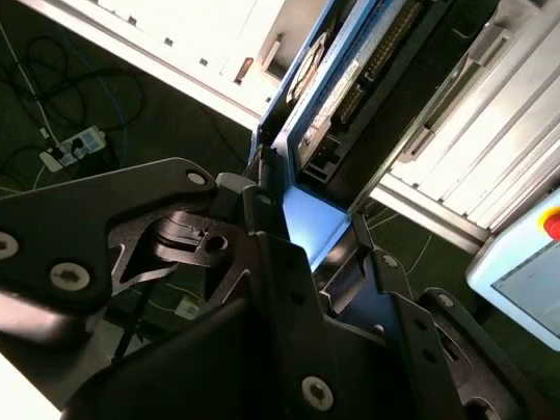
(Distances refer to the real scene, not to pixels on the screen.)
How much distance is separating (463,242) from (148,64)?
1.425 feet

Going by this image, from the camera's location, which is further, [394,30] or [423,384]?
[394,30]

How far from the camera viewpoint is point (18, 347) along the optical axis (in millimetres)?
61

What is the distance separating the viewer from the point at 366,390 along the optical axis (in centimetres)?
7.8

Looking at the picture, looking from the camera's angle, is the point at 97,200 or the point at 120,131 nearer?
the point at 97,200

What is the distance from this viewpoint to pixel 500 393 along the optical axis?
0.095 metres

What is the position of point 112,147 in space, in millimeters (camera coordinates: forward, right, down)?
(1363, -557, -209)

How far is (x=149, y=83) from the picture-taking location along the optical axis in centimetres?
126.4

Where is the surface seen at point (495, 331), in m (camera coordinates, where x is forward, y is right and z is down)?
(1.722, 0.909, 0.512)

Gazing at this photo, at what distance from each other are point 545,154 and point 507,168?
4.2 cm

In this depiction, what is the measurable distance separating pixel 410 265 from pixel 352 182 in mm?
1574

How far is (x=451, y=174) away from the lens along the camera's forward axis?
19.07 inches

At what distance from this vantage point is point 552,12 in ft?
1.307

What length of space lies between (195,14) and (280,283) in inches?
15.63

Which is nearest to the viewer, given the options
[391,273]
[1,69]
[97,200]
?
[97,200]

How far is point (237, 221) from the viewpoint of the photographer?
4.41 inches

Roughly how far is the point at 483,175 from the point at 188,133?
40.41 inches

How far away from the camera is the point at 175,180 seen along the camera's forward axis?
10.4 centimetres

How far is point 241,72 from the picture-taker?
43.9cm

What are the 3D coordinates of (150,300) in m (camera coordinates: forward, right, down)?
(1.654, -0.528, 0.370)

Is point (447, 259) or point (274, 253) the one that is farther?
point (447, 259)

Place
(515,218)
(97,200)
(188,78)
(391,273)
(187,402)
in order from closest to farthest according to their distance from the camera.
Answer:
(187,402)
(97,200)
(391,273)
(188,78)
(515,218)

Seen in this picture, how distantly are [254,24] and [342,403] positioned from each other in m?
0.412
